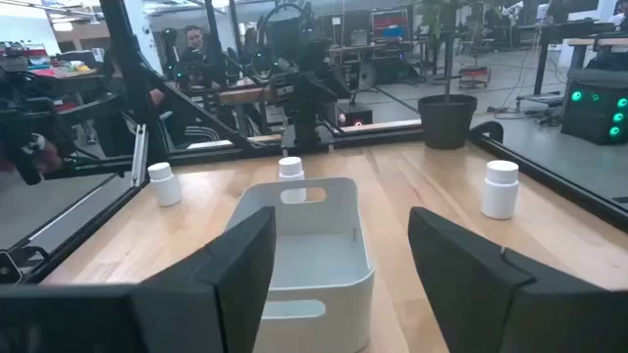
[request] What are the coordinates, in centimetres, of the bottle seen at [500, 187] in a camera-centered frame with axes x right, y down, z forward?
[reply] [24.0, 1.6, 40.6]
